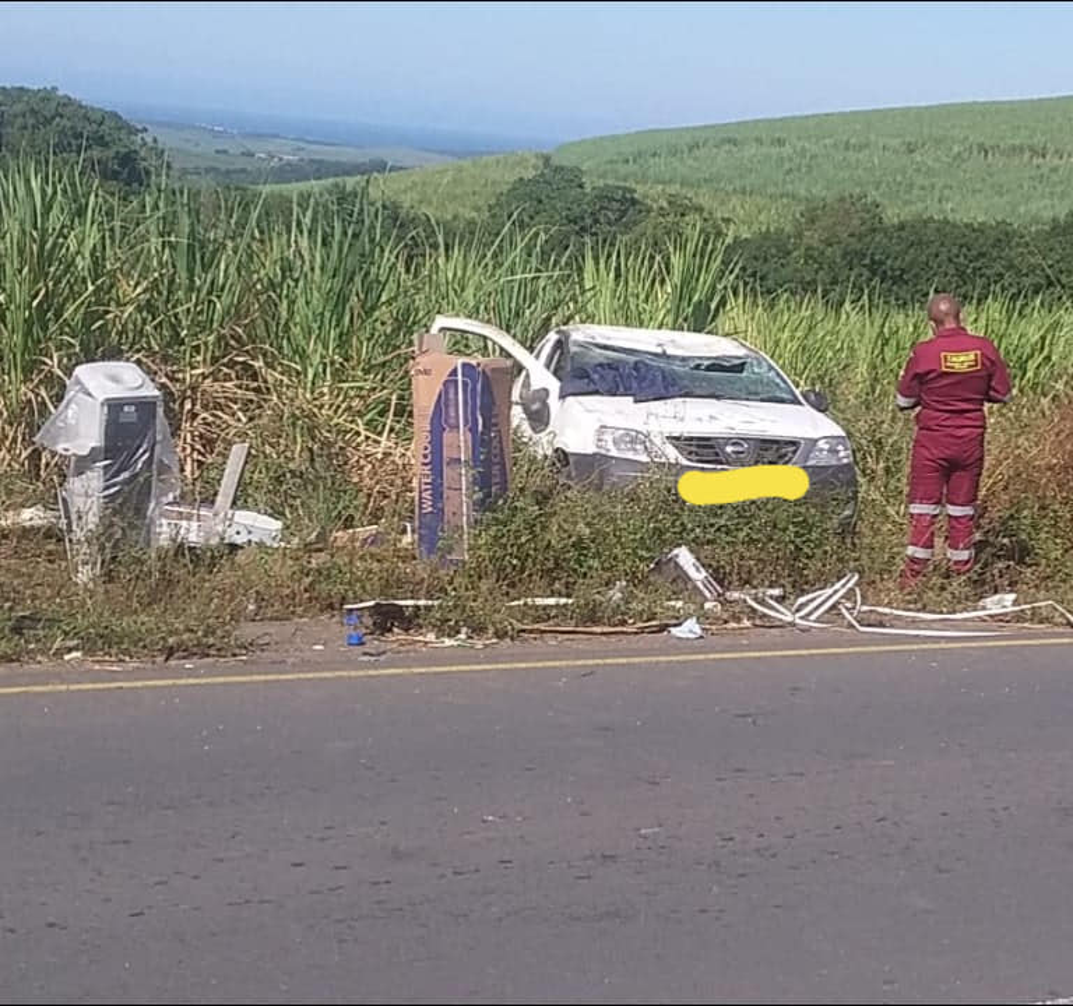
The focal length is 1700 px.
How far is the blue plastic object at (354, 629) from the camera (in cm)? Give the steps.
Opposite edges: (354, 608), (355, 647)
Real size ≈ 19.6 cm
Apparent size = √((355 − 354)² + (647 − 608)²) = 39 px
Distance from the camera = focal length × real size / apparent size = 1700 × 19.6 / 39 = 854.4 cm
